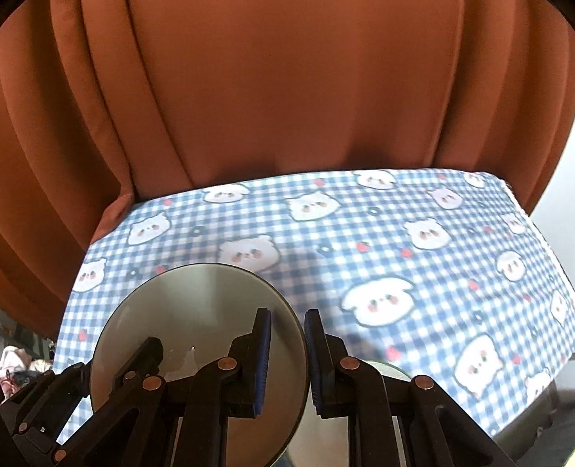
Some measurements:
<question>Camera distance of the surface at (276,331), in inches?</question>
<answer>About 4.5 in.</answer>
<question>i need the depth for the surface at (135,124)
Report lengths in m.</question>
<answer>About 0.354 m.</answer>
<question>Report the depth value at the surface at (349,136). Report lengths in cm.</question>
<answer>About 49.6 cm.</answer>
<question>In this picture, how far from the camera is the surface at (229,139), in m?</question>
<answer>About 0.453 m.</answer>
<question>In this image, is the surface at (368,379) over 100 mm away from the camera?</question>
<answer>No.</answer>
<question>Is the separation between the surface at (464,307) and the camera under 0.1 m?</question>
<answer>No.</answer>
